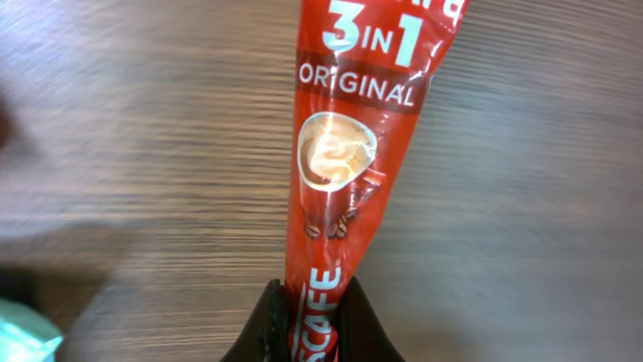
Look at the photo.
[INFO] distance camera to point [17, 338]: 121 millimeters.
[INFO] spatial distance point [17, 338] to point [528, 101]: 225 millimeters.
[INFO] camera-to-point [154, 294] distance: 140 millimeters.
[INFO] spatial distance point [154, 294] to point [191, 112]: 81 millimeters.
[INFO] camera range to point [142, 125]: 116 millimeters.
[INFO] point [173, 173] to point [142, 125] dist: 20 millimeters.
